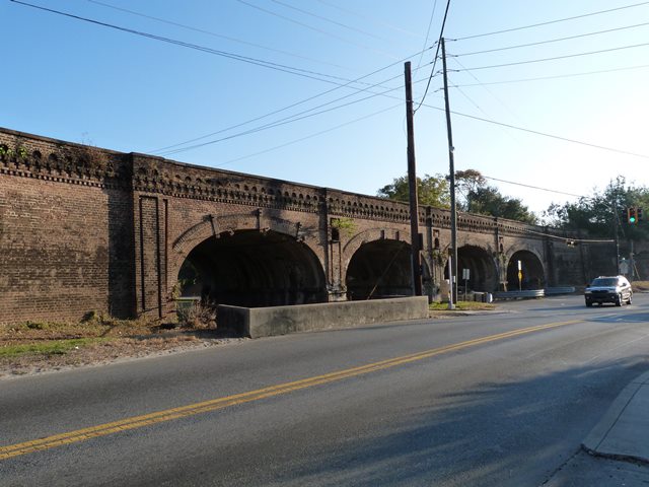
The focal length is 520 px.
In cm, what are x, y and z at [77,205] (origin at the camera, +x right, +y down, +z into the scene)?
(-774, -119, 1638)

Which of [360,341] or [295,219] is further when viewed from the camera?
[295,219]

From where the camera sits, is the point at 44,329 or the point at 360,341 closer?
the point at 360,341

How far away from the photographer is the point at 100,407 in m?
6.47

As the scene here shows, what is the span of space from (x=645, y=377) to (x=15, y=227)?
15643 millimetres

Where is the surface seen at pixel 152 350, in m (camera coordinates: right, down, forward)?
(-3.71, 2.31, 11.29)

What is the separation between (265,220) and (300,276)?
528 cm

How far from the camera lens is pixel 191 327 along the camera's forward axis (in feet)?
52.1

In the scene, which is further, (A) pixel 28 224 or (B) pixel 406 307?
(B) pixel 406 307

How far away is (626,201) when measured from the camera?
62.1 metres

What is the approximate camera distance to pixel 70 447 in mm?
4996

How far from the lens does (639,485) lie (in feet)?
13.7

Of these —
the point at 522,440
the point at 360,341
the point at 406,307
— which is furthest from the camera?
the point at 406,307

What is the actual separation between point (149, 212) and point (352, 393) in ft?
43.1

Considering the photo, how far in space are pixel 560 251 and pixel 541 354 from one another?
44.7m

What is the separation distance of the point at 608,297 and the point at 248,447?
87.0ft

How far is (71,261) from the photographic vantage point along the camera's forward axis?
1611 cm

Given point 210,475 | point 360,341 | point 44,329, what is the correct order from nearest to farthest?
point 210,475 → point 360,341 → point 44,329

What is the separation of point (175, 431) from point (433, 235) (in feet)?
95.8

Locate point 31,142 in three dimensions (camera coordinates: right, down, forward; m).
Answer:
(-8.65, -2.98, 15.45)

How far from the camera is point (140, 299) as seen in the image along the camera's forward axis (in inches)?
685

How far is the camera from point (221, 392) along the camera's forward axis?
23.6 ft

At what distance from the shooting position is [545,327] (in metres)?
15.2
